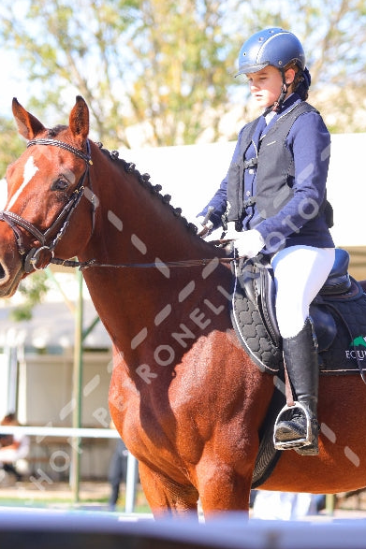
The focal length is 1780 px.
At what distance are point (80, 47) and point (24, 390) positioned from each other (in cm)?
730

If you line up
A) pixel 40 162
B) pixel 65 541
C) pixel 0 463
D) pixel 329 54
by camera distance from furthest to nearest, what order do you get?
pixel 329 54 → pixel 0 463 → pixel 40 162 → pixel 65 541

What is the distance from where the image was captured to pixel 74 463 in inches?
797

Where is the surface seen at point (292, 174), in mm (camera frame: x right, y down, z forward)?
(459, -420, 7452)

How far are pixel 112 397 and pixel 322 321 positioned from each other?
3.19 ft

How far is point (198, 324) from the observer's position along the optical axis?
7.27 meters

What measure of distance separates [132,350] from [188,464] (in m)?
0.54

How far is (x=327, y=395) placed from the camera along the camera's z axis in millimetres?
7654

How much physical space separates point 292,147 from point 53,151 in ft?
3.67

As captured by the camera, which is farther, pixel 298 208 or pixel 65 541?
pixel 298 208

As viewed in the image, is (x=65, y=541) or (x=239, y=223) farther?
(x=239, y=223)

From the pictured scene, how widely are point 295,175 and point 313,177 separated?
231mm

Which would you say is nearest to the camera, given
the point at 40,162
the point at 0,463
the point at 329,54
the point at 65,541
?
the point at 65,541

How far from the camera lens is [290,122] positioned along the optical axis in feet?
24.7

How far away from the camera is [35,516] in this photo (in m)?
2.62

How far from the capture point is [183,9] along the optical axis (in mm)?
33263

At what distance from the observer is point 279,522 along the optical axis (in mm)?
2741

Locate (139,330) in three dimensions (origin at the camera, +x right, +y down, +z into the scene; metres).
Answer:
(-0.18, 0.23, 7.24)

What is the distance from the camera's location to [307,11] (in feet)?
109

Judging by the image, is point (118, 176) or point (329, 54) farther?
point (329, 54)

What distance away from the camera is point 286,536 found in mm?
2711

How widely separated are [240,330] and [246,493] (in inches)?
26.9

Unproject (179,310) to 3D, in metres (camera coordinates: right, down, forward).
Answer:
(-0.02, 0.15, 7.31)
